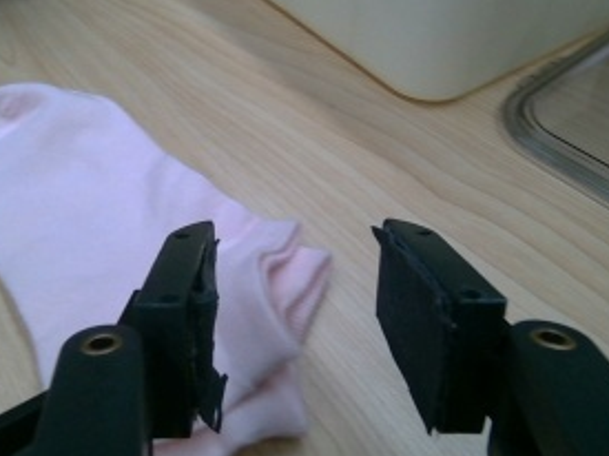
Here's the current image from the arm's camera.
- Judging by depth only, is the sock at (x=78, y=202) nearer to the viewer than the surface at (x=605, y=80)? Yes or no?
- yes
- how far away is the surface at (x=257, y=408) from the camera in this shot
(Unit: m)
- 0.143 m
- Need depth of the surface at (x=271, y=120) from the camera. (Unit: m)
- 0.228 m
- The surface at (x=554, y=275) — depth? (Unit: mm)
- 185 mm
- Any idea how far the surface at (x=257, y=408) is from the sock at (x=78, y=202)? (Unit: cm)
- 10.5 cm
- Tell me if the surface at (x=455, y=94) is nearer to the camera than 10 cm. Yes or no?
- no
